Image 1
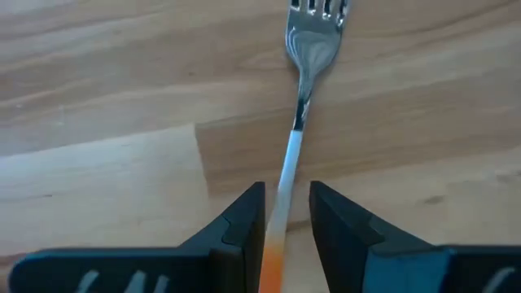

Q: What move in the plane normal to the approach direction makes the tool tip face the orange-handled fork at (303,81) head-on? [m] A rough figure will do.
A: You point straight at the orange-handled fork at (303,81) after moving 0.00 meters to the right and 0.04 meters up.
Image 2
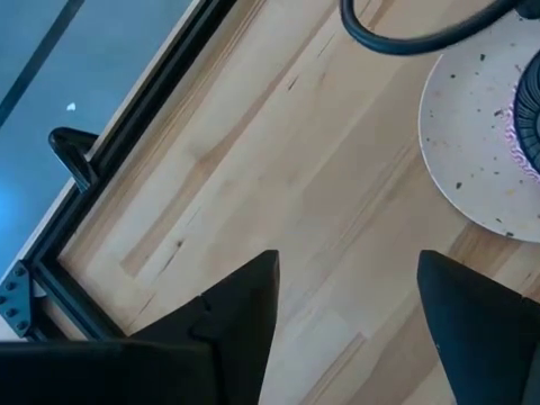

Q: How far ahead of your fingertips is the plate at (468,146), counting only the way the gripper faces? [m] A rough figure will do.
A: For the fingertips to be even with the plate at (468,146), the arm must advance 0.22 meters.
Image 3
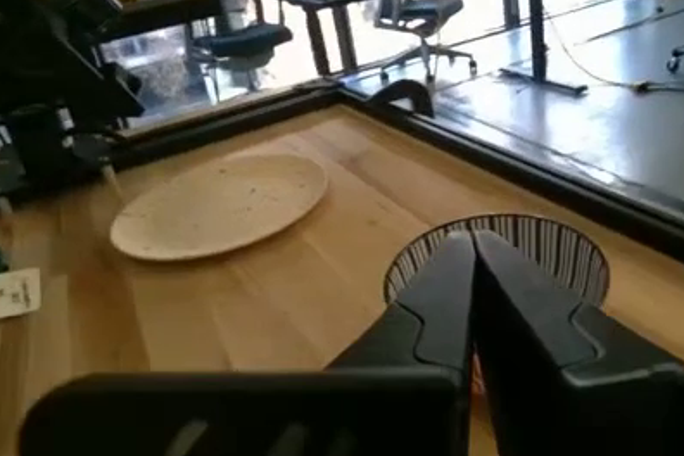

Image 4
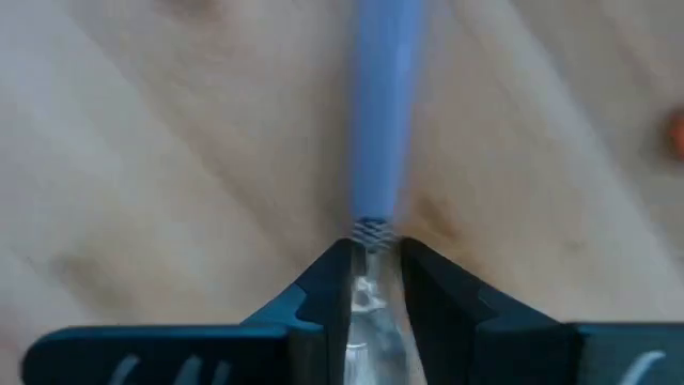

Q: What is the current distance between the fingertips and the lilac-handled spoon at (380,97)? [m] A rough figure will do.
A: From the end effector fingertips to the lilac-handled spoon at (380,97) it is 0.05 meters.
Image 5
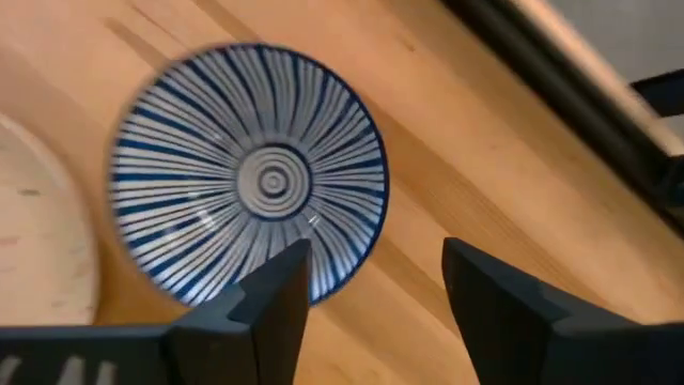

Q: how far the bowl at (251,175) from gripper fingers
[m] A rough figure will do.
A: The gap from the gripper tips to the bowl at (251,175) is around 0.11 meters.
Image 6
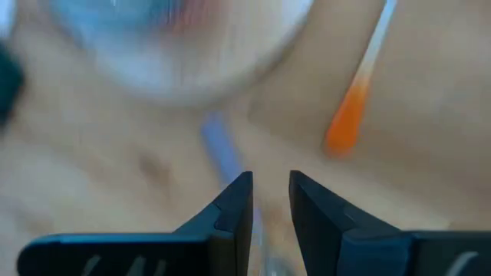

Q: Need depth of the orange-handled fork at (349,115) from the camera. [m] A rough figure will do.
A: The distance from the camera to the orange-handled fork at (349,115) is 0.16 meters.
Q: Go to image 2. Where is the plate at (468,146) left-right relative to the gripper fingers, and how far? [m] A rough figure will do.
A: The TCP must translate sideways to align with the plate at (468,146), by 0.11 meters to the right.
